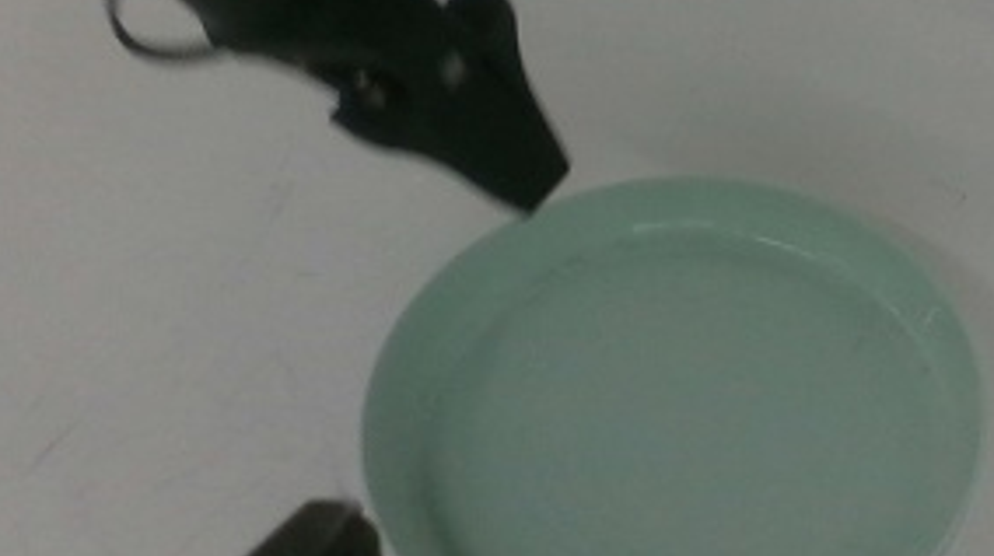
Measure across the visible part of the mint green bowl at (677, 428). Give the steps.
Physical size ≈ 18.6 cm
Edge pixels: (365, 437), (978, 437)
Size in pixels = 978 − 365 = 613 px
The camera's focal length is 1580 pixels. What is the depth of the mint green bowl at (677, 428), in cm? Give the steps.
Depth = focal length × physical size ÷ size in pixels = 1580 × 18.6 ÷ 613 = 47.9 cm
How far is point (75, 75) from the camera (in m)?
0.629
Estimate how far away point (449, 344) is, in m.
0.516
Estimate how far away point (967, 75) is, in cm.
60.2
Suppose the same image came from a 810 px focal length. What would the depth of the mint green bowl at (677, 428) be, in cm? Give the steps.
Depth = focal length × physical size ÷ size in pixels = 810 × 18.6 ÷ 613 = 24.6 cm
